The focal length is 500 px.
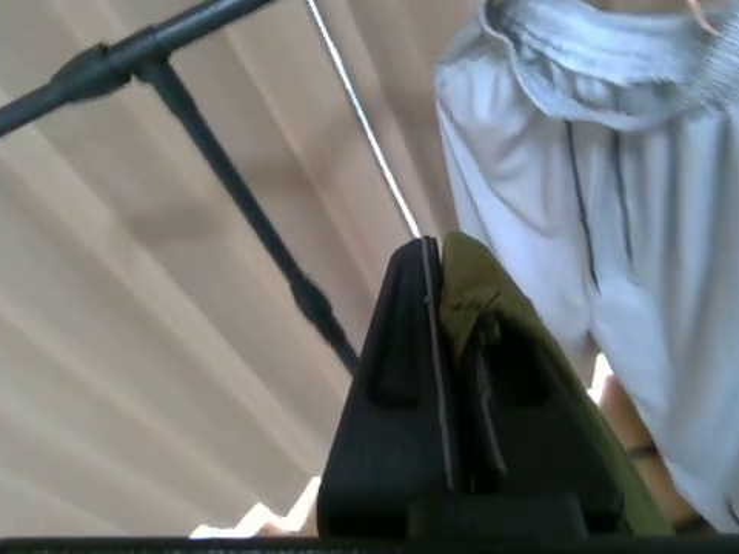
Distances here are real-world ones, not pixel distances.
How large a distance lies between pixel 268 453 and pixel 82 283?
60.1 cm

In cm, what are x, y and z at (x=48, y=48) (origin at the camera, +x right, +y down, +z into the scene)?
(-38.4, -27.4, 61.7)

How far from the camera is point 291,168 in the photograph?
0.78 metres

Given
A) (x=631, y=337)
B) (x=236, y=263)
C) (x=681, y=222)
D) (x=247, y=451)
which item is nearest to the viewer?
(x=681, y=222)

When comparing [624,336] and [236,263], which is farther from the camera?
[236,263]

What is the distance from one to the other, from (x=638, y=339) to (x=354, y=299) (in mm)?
503

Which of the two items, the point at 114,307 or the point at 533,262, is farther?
the point at 114,307

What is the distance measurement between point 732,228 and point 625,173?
0.326 feet

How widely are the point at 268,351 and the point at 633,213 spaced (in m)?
0.72

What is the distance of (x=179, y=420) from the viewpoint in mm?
1071

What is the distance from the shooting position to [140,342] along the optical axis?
927mm

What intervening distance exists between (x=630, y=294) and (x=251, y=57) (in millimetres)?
565

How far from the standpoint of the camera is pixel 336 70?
66.1 centimetres

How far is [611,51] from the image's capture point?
1.330 ft

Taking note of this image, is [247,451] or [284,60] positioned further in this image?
[247,451]

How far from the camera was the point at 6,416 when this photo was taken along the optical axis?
3.239ft

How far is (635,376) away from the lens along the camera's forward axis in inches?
25.84

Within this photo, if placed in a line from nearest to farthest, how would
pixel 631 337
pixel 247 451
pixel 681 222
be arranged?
pixel 681 222 → pixel 631 337 → pixel 247 451

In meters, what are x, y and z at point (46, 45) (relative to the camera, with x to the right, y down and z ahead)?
(-0.384, -0.277, 0.615)

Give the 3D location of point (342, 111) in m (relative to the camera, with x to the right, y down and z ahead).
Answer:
(-0.038, -0.231, 0.703)

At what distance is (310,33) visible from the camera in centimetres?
63.4

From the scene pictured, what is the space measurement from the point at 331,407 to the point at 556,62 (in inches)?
34.60

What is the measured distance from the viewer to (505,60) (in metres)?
0.48
